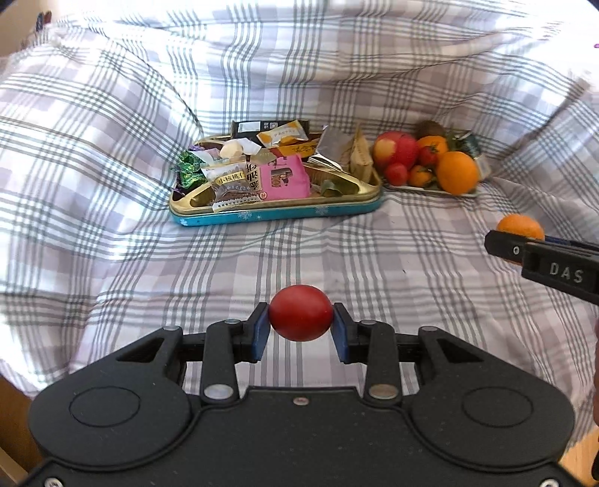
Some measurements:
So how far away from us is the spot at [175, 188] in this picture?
371 mm
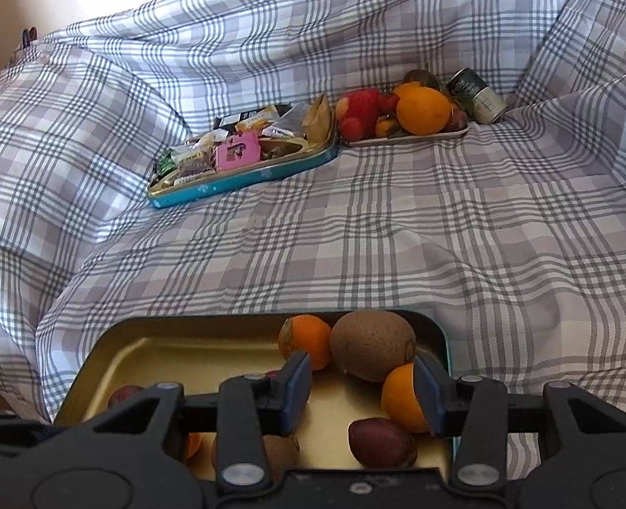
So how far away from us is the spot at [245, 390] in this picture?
91 mm
